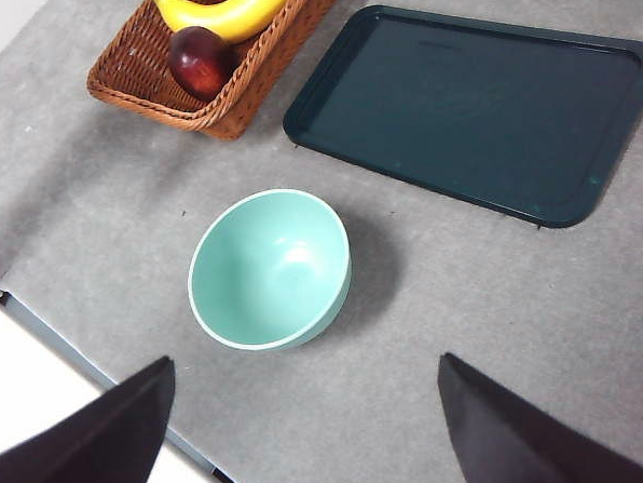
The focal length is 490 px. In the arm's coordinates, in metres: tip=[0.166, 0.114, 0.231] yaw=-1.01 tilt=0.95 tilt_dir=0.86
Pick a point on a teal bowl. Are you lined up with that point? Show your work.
Teal bowl: pixel (271, 269)
Where the gripper would land if lowered straight down: (438, 468)
Error right in the image ~ -0.109 m
Error up in the image ~ 0.145 m
Image right, in the arm's axes = (cos(yaw), sin(yaw)) = (cos(-1.01), sin(-1.01)) = (0.532, -0.847)
Image up, in the arm's axes = (-sin(yaw), cos(yaw)) = (0.847, 0.532)
Move = error right * image right + error up * image up = -0.109 * (0.532, -0.847) + 0.145 * (0.847, 0.532) = (0.065, 0.169) m
New position = tip + move = (0.166, 0.114) + (0.065, 0.169) = (0.231, 0.283) m
Length of the move = sqrt(0.065**2 + 0.169**2) = 0.181 m
Lined up (within 0.02 m)? 0.181 >= 0.02, so no
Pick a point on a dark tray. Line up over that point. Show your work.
Dark tray: pixel (460, 104)
Where the gripper would land if lowered straight down: (438, 468)
Error right in the image ~ 0.053 m
Error up in the image ~ 0.267 m
Image right, in the arm's axes = (cos(yaw), sin(yaw)) = (cos(-1.01), sin(-1.01)) = (0.532, -0.847)
Image up, in the arm's axes = (-sin(yaw), cos(yaw)) = (0.847, 0.532)
Move = error right * image right + error up * image up = 0.053 * (0.532, -0.847) + 0.267 * (0.847, 0.532) = (0.254, 0.097) m
New position = tip + move = (0.166, 0.114) + (0.254, 0.097) = (0.420, 0.211) m
Length of the move = sqrt(0.254**2 + 0.097**2) = 0.272 m
Lined up to begin with (within 0.02 m)? 0.272 >= 0.02, so no
